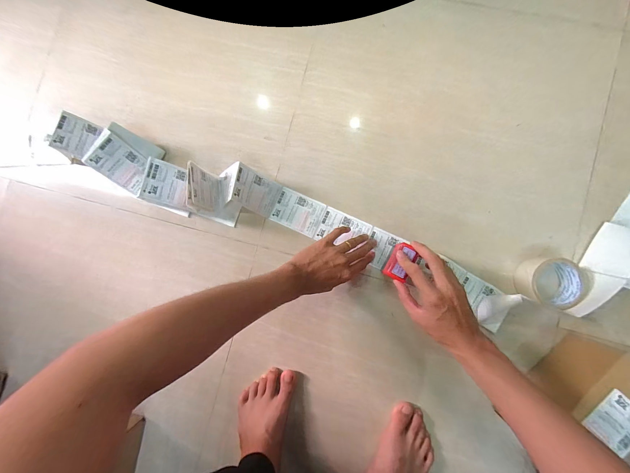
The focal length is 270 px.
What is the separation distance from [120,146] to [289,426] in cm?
65.6

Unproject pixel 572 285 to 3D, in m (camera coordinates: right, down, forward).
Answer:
(0.463, 0.088, 0.477)

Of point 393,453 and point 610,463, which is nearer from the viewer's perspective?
point 610,463

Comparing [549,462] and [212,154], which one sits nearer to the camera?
[549,462]

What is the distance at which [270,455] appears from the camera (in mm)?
481

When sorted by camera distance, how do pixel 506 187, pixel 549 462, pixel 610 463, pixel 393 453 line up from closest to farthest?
1. pixel 610 463
2. pixel 549 462
3. pixel 393 453
4. pixel 506 187

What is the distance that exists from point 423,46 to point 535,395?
2.098 feet

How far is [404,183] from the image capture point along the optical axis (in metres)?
0.55

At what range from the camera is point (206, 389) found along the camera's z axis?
559 millimetres

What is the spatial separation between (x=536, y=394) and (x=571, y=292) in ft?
0.85

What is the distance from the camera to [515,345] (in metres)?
0.50

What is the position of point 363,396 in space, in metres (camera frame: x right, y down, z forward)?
(0.098, 0.322, 0.535)

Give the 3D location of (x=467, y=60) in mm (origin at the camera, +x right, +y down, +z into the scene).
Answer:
(318, -366, 552)

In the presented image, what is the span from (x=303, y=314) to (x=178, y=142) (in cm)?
45.7

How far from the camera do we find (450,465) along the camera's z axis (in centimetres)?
50.3

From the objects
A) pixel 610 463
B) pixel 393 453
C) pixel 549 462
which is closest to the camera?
pixel 610 463

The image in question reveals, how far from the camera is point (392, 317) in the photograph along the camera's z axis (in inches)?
20.82

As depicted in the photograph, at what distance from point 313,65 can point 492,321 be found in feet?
2.08

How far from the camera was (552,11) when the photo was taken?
54.2 centimetres

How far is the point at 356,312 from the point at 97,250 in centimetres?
58.4

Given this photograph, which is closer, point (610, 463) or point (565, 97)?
point (610, 463)

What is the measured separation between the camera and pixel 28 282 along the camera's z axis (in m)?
0.64

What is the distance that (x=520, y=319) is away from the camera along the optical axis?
19.90 inches
